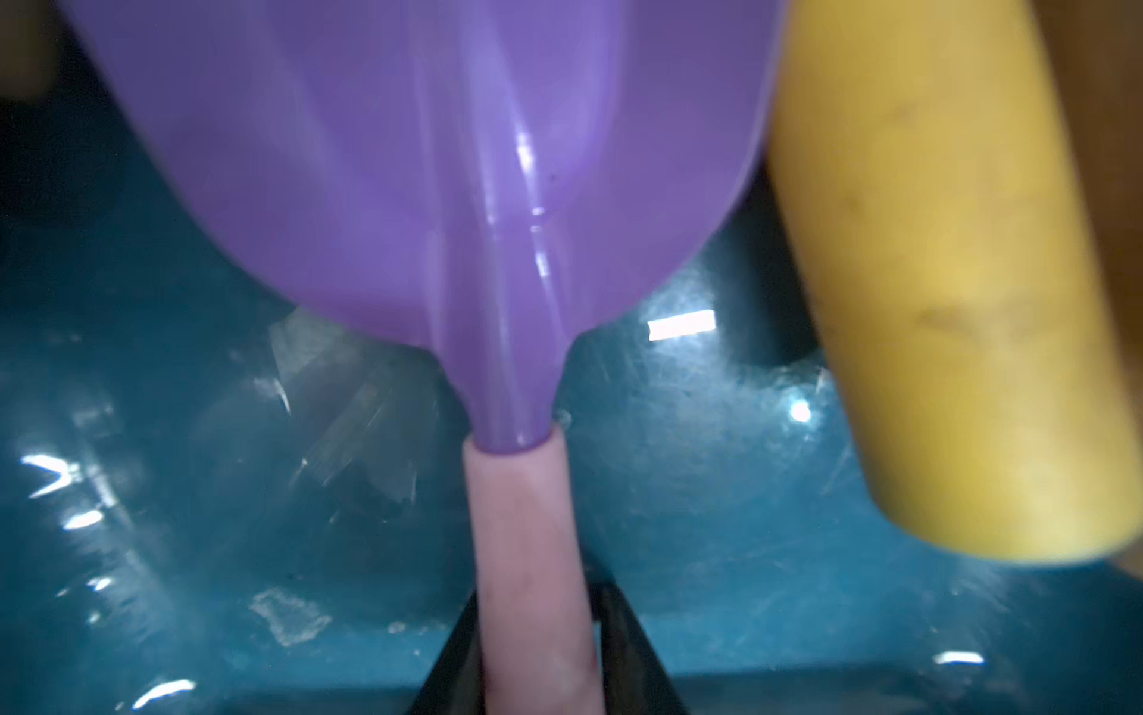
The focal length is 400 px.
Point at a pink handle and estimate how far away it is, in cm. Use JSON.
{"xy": [537, 642], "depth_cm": 6.7}
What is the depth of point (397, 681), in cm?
11.2
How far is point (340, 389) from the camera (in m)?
0.078
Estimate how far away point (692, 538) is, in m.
0.093
